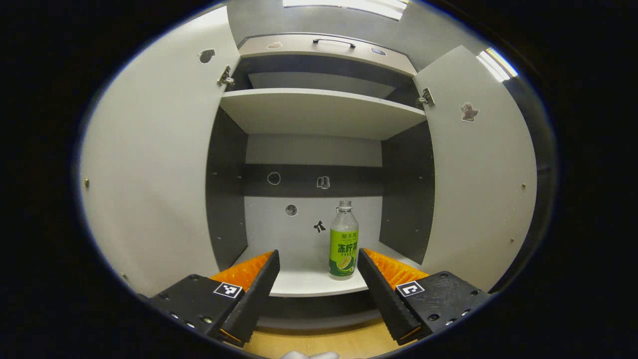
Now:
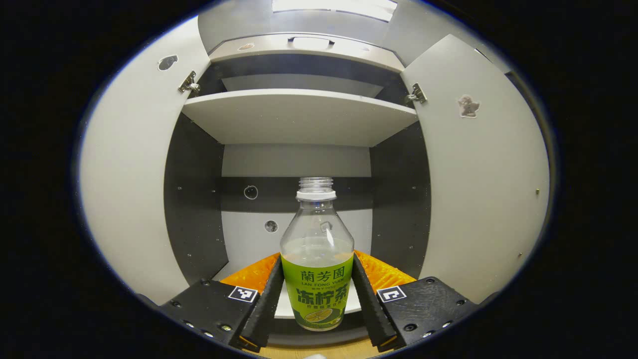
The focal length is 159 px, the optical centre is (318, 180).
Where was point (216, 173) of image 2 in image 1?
[240, 160]
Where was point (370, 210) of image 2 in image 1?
[380, 197]
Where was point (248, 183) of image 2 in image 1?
[271, 170]
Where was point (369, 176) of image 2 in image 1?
[380, 166]
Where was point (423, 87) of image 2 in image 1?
[432, 92]
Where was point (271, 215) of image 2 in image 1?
[292, 199]
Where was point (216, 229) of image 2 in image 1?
[240, 213]
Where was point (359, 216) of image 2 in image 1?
[370, 203]
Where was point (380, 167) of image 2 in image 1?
[390, 159]
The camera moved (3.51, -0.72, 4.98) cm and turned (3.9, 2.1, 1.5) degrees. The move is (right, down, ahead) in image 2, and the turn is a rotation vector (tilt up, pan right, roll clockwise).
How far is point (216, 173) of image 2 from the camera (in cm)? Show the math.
In image 1: (240, 160)
Lens distortion: too large to triangulate
Depth ≈ 37.6 cm
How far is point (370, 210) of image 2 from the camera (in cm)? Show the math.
In image 1: (380, 197)
Lens distortion: small
Corrected for the turn = (380, 197) rotated by (-3.9, -2.1, -1.5) degrees = (374, 206)
Parallax in x = 374 - 370 = 4 px, too small to triangulate
Depth ≈ 49.3 cm
